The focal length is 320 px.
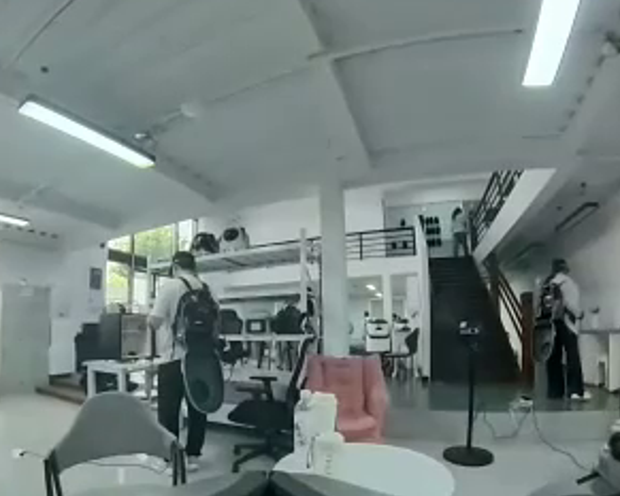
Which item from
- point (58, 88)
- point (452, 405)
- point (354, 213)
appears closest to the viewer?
point (58, 88)

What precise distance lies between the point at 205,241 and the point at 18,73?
2.435 meters

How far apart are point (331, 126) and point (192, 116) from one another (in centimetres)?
112.2

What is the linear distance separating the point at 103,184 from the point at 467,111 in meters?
3.956

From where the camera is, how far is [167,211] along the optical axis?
13.999 feet

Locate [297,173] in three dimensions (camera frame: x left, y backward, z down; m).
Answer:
(0.136, -3.721, -0.854)

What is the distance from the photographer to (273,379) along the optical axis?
2.615 metres

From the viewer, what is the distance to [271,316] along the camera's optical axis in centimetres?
313.3

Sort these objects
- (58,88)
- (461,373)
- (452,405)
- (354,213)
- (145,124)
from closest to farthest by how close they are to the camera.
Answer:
(58,88)
(145,124)
(452,405)
(461,373)
(354,213)

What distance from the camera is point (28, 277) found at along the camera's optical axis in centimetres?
393.6

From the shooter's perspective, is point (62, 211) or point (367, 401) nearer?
point (367, 401)

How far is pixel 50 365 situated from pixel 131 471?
373.1 centimetres

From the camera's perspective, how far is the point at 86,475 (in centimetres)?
159.7

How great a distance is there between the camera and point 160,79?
2191 millimetres

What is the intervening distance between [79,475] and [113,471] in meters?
0.262

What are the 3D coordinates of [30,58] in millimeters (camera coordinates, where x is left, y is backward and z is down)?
(1823, -1650, -1420)

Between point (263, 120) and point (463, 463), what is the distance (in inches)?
129.47

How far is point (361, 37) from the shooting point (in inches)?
79.26

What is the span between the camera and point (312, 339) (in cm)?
266.1

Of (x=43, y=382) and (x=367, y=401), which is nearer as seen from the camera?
(x=367, y=401)

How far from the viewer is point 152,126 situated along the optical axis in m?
2.598

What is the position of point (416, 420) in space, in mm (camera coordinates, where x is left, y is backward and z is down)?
(-1098, -2856, 1652)

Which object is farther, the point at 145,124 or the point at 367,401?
the point at 145,124
